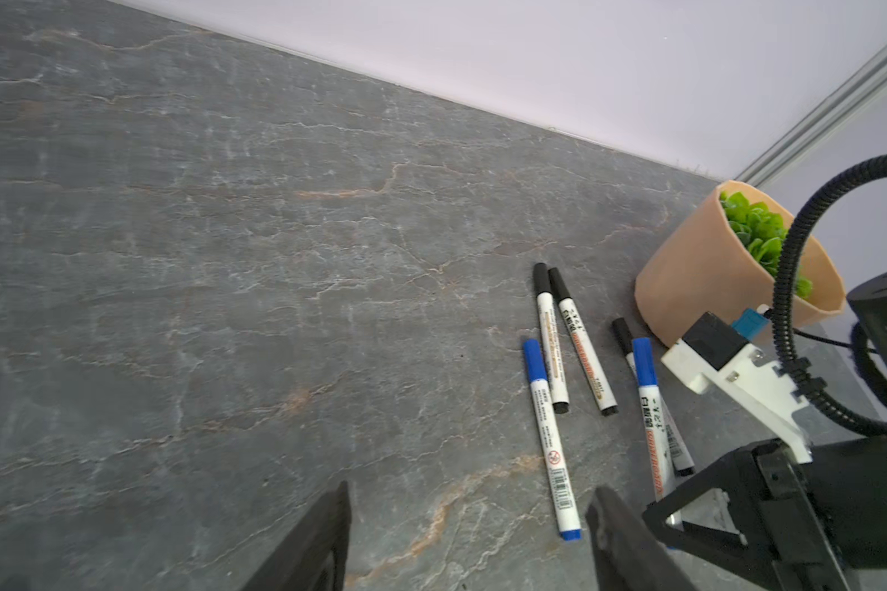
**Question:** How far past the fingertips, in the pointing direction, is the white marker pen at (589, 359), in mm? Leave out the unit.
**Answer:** 211

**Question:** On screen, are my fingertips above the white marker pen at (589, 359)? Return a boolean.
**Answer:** false

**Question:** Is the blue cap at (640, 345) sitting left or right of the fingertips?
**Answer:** right

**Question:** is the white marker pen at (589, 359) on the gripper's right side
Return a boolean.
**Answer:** true

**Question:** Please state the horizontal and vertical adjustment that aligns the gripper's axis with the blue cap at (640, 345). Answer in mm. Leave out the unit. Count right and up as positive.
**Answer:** [153, -84]

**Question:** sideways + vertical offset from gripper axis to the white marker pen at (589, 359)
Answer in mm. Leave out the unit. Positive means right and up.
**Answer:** [116, -104]

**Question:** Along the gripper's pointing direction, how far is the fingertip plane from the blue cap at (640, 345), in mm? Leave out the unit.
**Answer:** 201

